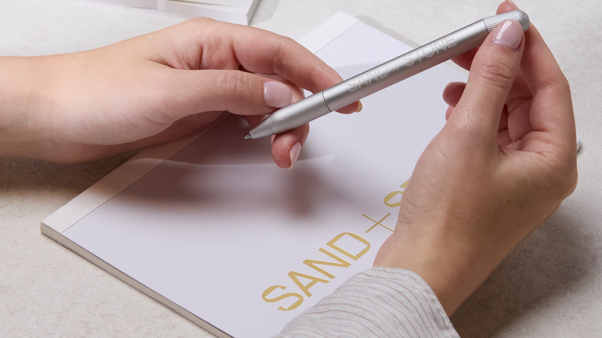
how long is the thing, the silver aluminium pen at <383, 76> 0.135 m
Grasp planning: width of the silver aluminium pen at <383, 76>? 0.010 m
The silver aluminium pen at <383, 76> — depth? 0.465 m
